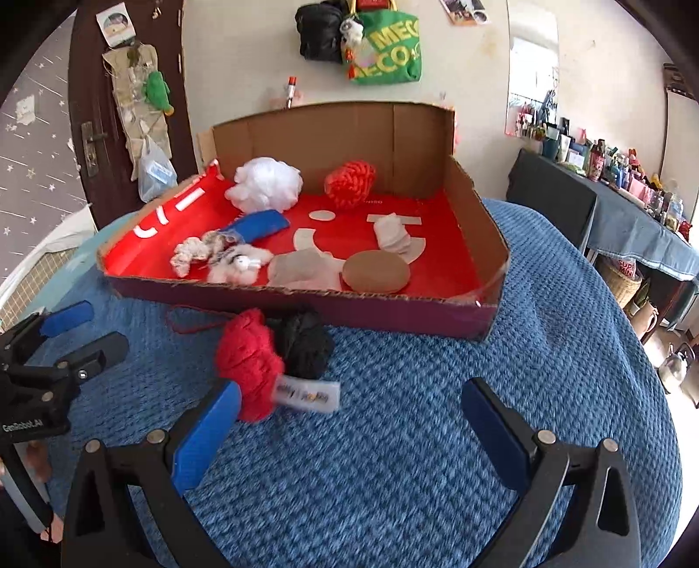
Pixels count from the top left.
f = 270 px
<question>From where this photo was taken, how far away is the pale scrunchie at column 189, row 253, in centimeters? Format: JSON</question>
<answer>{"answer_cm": 22.2}</answer>
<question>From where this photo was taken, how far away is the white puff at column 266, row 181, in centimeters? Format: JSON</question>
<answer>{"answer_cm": 28.6}</answer>
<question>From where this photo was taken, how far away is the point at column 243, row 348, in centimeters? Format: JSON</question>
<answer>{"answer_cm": 13.5}</answer>
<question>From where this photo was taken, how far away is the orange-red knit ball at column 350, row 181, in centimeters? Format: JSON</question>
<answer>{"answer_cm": 28.8}</answer>
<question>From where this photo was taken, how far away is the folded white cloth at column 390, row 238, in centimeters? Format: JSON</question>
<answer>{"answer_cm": 23.7}</answer>
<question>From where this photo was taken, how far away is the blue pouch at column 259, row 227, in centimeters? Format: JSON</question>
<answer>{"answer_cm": 25.9}</answer>
